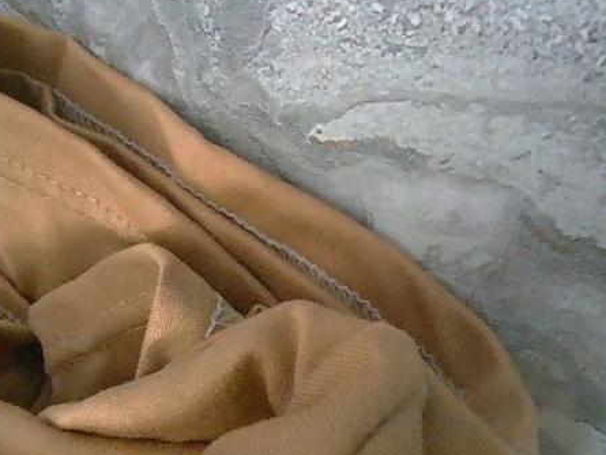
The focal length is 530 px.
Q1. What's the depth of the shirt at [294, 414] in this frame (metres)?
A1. 0.064 m

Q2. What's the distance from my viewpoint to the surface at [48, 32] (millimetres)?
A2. 121 mm

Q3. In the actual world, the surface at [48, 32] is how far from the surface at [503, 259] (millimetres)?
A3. 106 mm

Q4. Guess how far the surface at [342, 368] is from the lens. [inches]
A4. 2.6 in

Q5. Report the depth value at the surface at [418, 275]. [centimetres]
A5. 8.9 cm

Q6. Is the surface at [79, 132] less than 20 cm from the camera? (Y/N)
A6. Y

